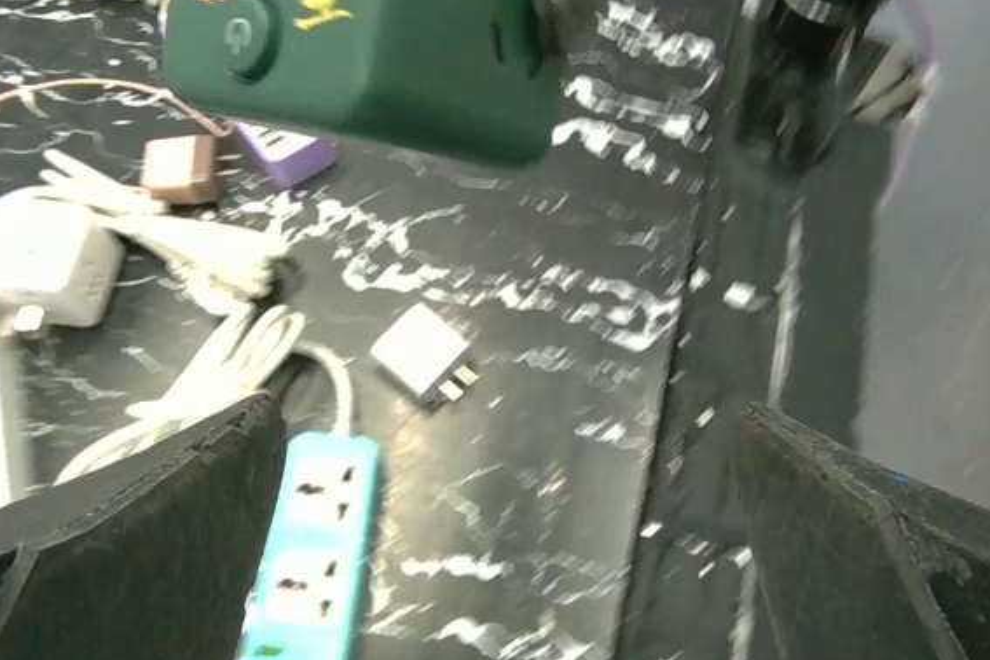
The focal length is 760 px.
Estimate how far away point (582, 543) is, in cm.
42.9
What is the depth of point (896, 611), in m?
0.085
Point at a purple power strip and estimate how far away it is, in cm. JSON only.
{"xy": [297, 156], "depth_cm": 50.1}
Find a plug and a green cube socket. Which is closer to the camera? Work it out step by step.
Plug: at (419, 351), depth ≈ 44.5 cm
Green cube socket: at (353, 21), depth ≈ 11.1 cm
Compare the depths: 11.1 < 44.5
Closer to the camera: green cube socket
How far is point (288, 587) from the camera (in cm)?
38.3
